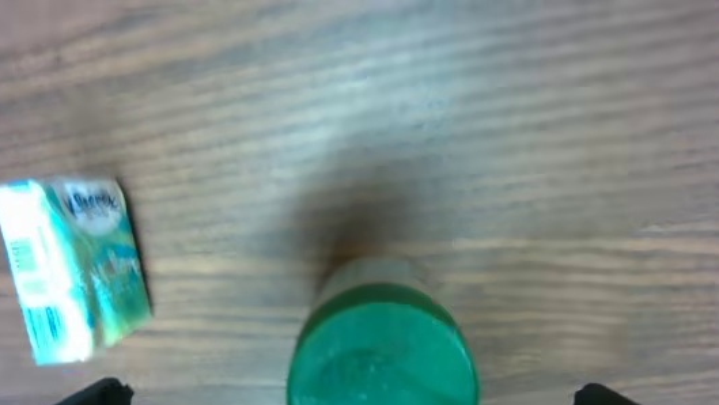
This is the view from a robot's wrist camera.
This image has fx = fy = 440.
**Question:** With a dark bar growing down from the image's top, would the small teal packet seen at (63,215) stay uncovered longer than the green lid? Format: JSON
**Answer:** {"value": "no"}

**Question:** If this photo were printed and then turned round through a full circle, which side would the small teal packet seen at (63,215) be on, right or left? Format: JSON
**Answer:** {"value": "left"}

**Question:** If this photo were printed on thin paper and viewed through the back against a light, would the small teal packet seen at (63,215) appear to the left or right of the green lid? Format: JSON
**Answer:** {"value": "right"}

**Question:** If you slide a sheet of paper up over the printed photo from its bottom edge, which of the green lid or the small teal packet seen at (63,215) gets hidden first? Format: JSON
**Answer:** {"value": "the green lid"}

